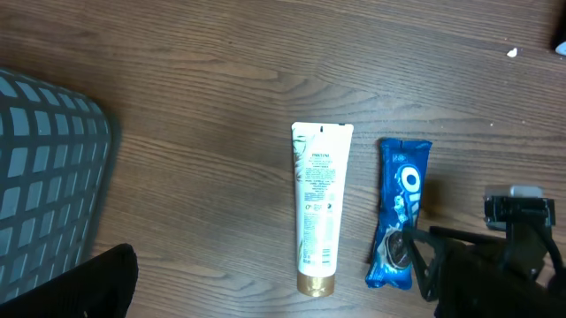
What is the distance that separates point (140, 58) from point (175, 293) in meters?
0.336

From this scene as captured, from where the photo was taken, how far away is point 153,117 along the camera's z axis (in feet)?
1.286

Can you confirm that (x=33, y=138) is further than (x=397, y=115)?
No

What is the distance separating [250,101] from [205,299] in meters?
0.291

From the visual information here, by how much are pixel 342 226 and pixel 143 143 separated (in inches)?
11.66

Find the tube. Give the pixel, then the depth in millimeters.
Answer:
(321,202), 352 millimeters

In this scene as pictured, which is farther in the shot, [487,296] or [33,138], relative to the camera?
[33,138]

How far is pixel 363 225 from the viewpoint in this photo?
0.384 metres

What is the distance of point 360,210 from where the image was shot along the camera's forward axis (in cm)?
38.2

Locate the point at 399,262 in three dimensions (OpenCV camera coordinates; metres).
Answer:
(0.136, 0.123, 0.341)

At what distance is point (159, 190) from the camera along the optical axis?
402 mm

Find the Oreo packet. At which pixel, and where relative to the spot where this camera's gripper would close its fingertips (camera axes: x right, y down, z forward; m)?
(402,211), offset (0.141, 0.028, 0.246)

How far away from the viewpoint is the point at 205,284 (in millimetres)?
411

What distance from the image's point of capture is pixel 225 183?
39.3 centimetres

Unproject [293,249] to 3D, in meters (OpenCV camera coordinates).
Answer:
(0.011, 0.123, 0.395)

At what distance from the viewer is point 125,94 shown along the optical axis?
1.286 ft

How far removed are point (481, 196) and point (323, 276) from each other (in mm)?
230

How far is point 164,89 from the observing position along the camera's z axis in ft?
1.270

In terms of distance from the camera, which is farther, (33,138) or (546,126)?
(546,126)
